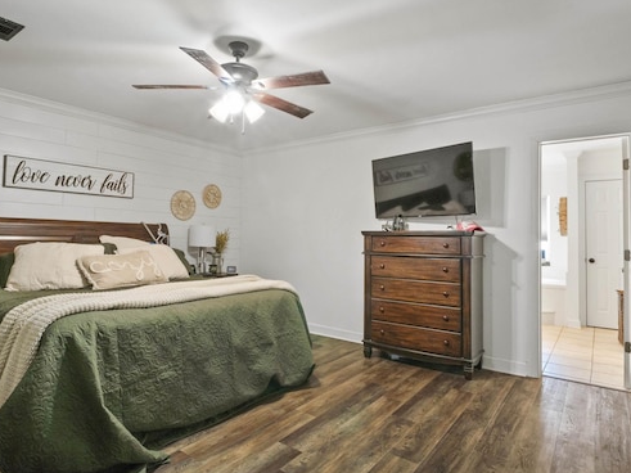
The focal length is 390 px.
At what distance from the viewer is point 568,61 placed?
2.87 metres

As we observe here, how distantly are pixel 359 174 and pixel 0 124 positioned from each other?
3.50m

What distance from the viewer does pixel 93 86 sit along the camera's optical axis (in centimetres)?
318

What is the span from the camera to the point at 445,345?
3.48 meters

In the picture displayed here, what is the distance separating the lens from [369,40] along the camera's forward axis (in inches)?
99.1

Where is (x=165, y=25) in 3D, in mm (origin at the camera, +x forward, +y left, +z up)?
(2263, 884, 1236)

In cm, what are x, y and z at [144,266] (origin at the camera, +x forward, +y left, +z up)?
(314, 142, -25)

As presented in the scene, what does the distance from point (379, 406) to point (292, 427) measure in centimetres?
69

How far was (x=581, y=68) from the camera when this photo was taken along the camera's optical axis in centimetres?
299

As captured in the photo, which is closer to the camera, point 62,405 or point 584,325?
point 62,405

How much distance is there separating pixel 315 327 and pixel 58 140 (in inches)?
136

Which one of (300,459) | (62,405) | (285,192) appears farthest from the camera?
(285,192)

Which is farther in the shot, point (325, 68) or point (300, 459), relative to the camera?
point (325, 68)

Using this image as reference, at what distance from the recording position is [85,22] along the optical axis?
2.23 metres

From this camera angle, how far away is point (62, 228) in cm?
358

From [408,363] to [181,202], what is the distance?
10.3ft

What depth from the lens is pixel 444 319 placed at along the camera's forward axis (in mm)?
3502

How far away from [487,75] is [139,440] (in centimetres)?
339

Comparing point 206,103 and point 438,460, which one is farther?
point 206,103

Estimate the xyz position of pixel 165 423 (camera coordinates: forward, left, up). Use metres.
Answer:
(2.12, 0.85, -1.05)

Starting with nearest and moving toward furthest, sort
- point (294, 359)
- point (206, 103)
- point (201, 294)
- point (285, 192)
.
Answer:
point (201, 294) < point (294, 359) < point (206, 103) < point (285, 192)

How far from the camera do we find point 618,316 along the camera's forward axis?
16.4 ft

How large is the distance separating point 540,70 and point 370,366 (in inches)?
108
